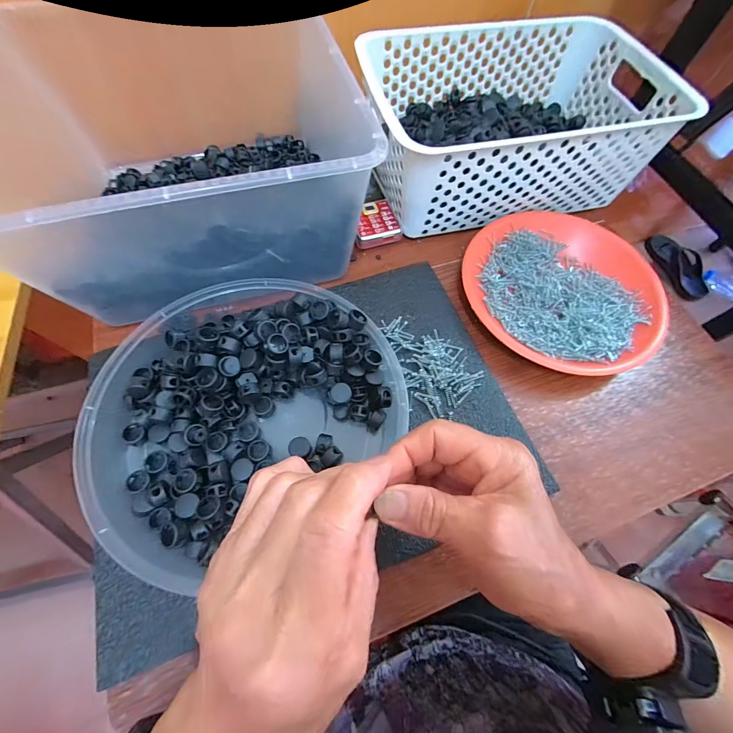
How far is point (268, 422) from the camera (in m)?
0.254
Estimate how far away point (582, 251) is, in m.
0.334
